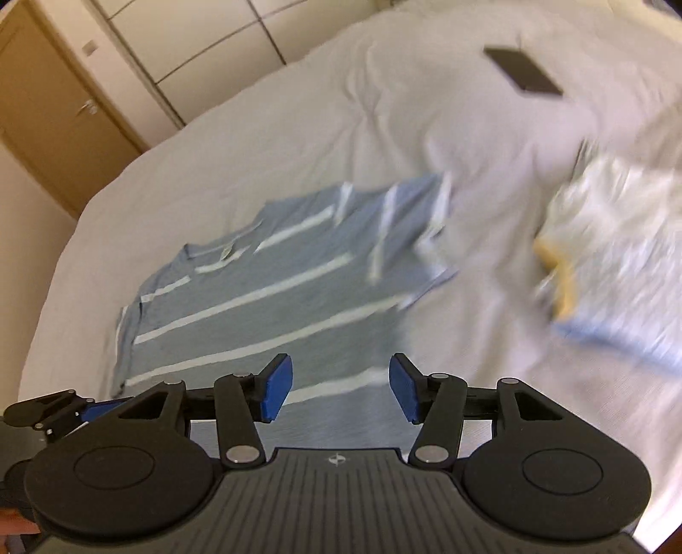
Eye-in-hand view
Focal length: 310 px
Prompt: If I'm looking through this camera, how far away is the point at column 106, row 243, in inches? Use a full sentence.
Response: The camera sees the point at column 106, row 243 at a depth of 27.0 inches.

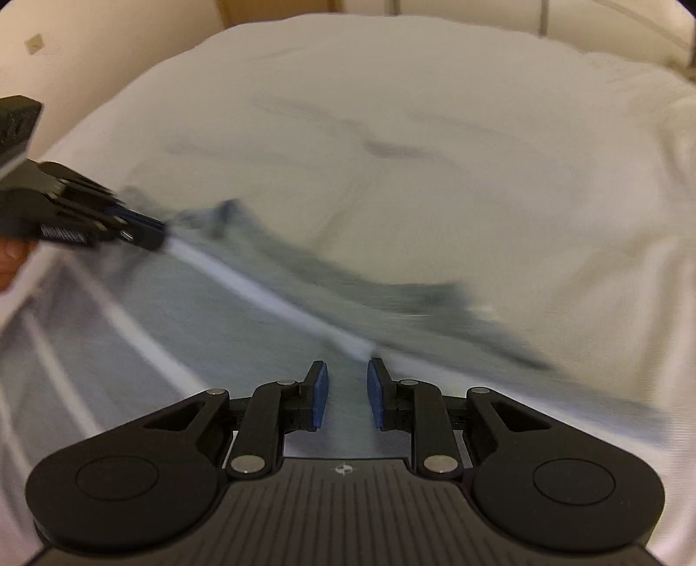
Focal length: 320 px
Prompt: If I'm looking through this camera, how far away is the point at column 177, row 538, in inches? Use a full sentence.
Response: The camera sees the point at column 177, row 538 at a depth of 1.4 inches.

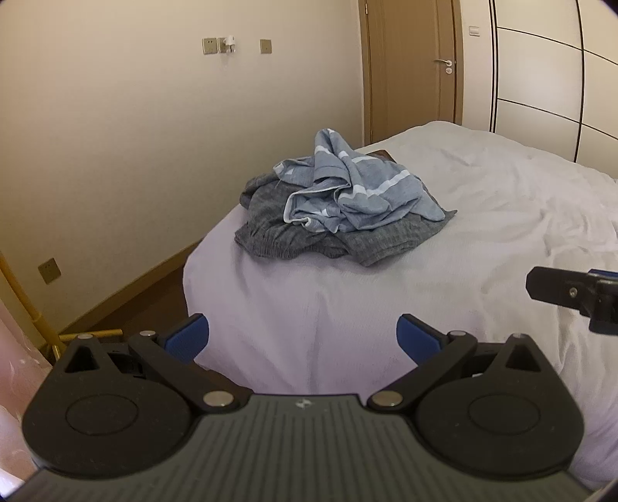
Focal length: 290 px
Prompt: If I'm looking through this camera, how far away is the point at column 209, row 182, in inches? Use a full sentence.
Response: The camera sees the point at column 209, row 182 at a depth of 54.0 inches.

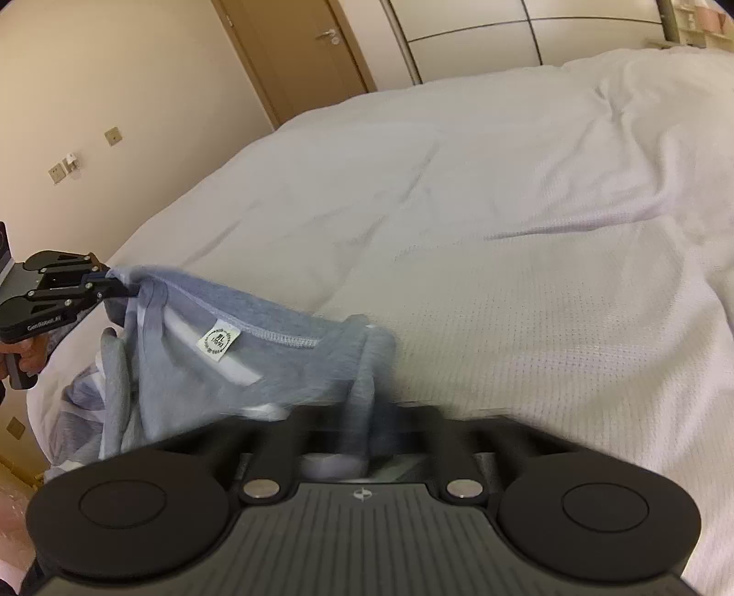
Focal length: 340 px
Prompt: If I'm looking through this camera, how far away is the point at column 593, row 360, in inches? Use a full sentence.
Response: The camera sees the point at column 593, row 360 at a depth of 5.2 inches.

